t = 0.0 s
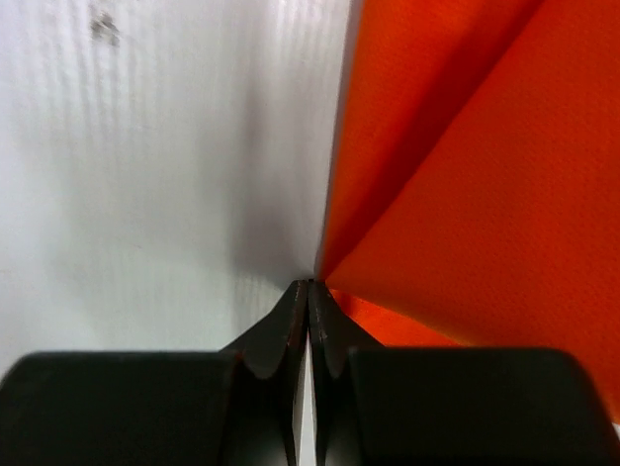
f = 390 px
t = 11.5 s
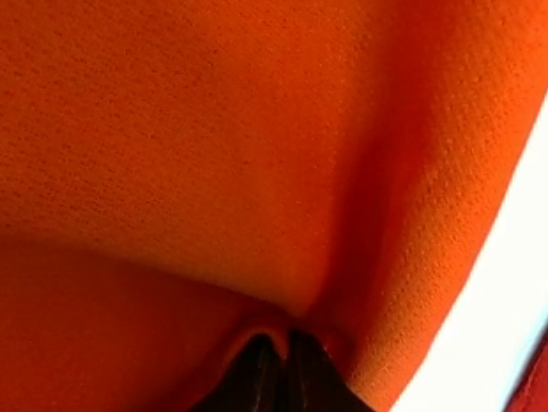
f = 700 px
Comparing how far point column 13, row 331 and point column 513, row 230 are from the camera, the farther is point column 513, row 230.
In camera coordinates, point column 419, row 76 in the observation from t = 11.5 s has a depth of 4 inches.
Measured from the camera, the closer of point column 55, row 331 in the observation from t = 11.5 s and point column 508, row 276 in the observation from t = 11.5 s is point column 55, row 331 in the observation from t = 11.5 s.
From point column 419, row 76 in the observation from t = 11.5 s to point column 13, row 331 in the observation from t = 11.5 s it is 3 inches.
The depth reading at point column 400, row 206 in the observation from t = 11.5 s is 5 inches.
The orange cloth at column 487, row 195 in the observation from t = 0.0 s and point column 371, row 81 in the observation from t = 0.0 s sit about 2 inches from each other.
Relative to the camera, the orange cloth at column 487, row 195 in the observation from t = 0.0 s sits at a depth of 5 inches.
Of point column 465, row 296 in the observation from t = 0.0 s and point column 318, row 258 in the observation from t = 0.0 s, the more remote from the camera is point column 318, row 258 in the observation from t = 0.0 s.
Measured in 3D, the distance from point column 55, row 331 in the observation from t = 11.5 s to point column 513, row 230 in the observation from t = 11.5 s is 4 inches.
